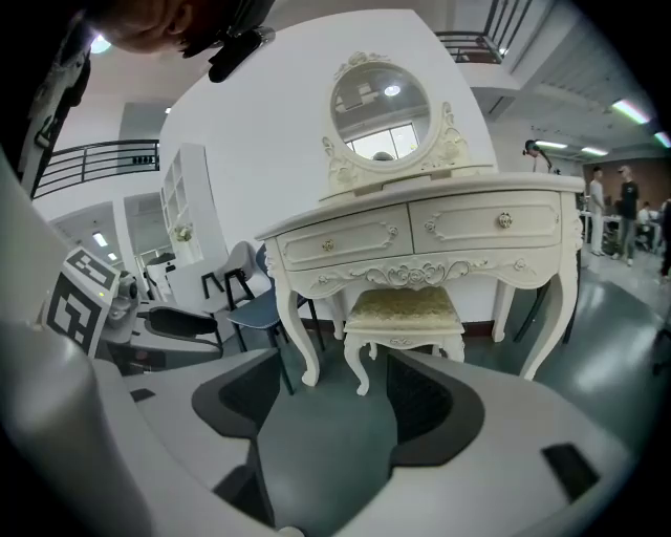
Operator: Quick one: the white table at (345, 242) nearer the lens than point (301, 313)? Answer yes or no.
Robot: Yes.
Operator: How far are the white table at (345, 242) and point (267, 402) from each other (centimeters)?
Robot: 34.8
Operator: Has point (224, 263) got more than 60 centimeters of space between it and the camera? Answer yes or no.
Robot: Yes.
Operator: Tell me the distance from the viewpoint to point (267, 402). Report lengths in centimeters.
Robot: 6.8
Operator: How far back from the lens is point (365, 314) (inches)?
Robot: 18.6
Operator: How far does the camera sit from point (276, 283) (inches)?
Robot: 20.9
